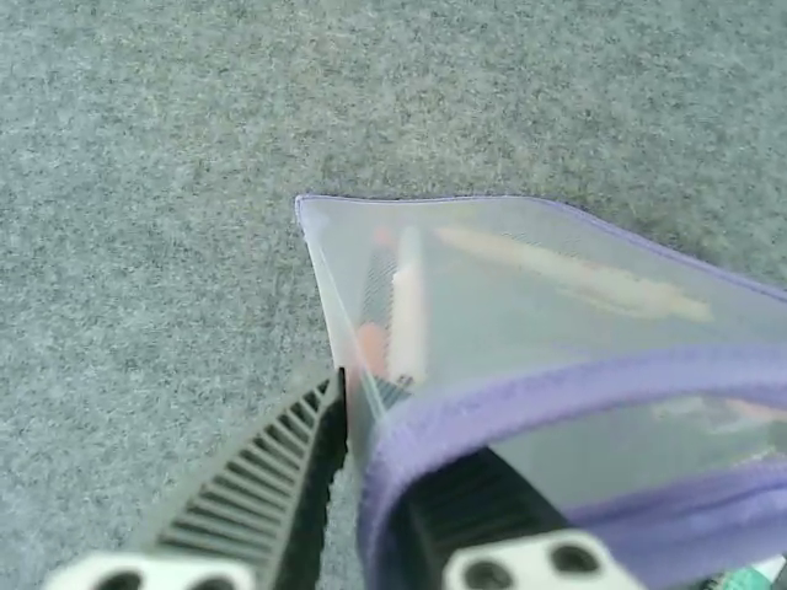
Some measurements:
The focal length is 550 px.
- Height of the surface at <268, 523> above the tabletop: 18.9 centimetres
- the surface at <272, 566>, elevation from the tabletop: 19.8 centimetres
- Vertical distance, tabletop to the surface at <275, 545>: 19.4 centimetres
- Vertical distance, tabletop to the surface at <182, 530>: 19.1 centimetres
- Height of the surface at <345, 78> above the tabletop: 0.0 centimetres
